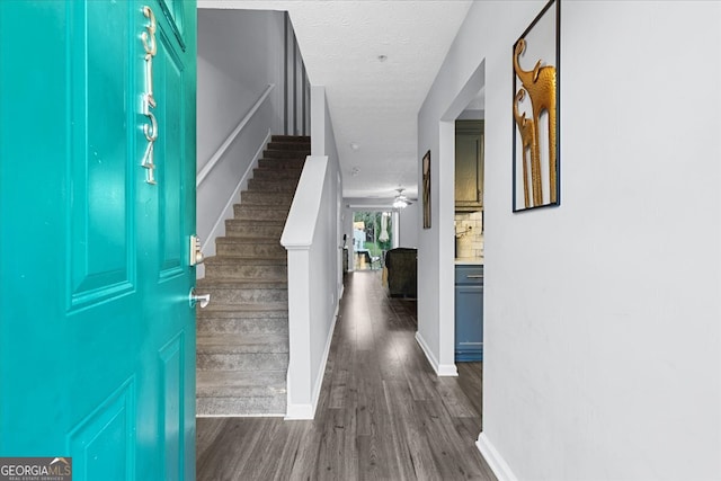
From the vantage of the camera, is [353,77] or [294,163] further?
[294,163]

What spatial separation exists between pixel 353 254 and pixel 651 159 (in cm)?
1143

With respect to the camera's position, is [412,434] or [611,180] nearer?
[611,180]

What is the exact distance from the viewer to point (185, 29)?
113 centimetres

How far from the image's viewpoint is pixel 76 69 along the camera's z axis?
583 mm

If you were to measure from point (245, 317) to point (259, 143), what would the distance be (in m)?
3.04

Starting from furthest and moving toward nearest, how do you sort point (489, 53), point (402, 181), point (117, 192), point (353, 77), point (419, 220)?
point (402, 181) > point (419, 220) > point (353, 77) > point (489, 53) > point (117, 192)

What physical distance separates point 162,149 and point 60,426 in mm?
685

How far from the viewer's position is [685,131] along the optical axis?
73cm

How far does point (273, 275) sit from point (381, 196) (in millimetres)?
8085

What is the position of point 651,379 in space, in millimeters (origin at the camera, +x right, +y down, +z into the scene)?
(702, 334, 828)

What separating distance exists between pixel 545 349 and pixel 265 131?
4850 mm

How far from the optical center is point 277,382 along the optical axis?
2.20 m

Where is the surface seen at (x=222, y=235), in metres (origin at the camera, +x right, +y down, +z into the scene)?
(-1.47, -0.05, 3.66)

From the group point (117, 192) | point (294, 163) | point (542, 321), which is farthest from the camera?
point (294, 163)

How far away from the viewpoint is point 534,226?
1340mm

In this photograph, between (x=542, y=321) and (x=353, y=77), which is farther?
(x=353, y=77)

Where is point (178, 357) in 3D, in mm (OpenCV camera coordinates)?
(-588, 379, 1110)

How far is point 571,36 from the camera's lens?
1.10 metres

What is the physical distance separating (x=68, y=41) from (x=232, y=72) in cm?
405

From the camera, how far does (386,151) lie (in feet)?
17.7

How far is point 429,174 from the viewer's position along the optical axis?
3203 mm

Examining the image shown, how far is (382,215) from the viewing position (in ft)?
43.5
